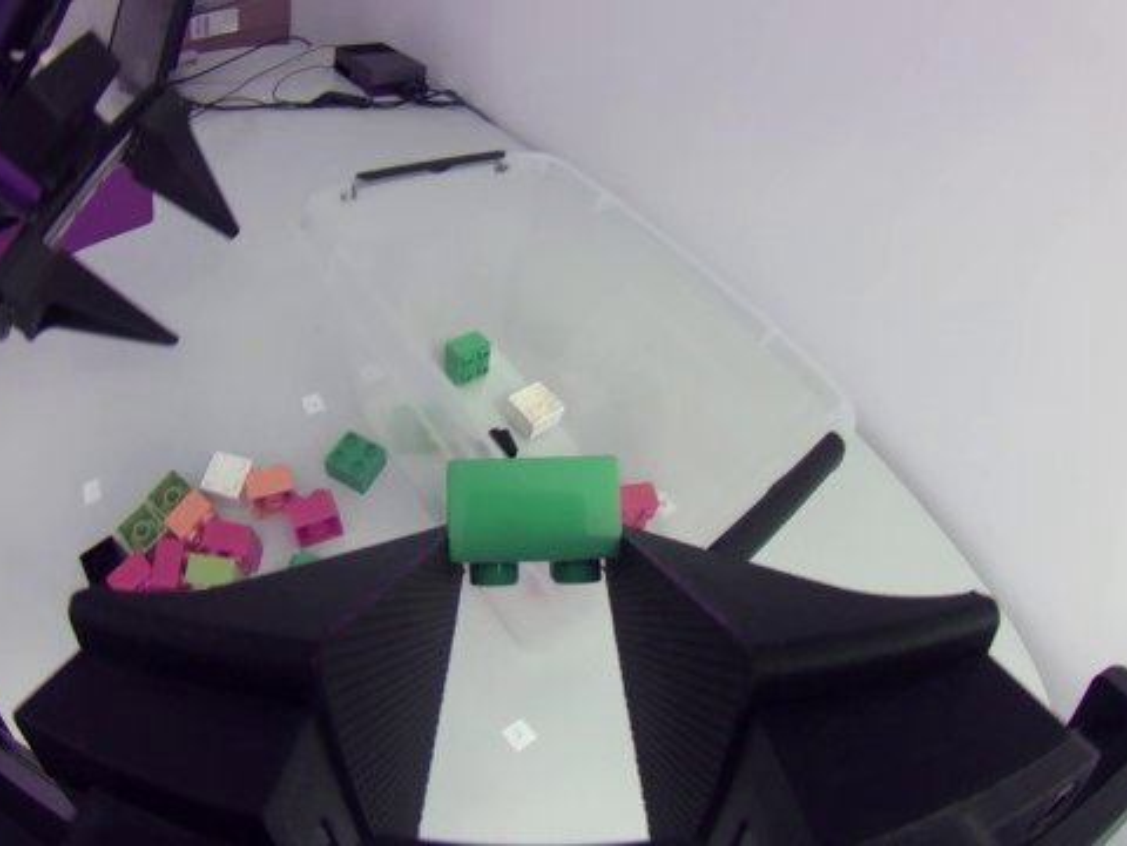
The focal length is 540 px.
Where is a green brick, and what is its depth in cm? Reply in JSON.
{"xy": [531, 504], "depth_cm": 9.6}
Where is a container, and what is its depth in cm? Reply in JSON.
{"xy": [717, 318], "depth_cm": 29.4}
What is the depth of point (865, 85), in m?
0.379
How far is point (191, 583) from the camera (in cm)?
25.1
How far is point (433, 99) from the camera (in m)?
0.848
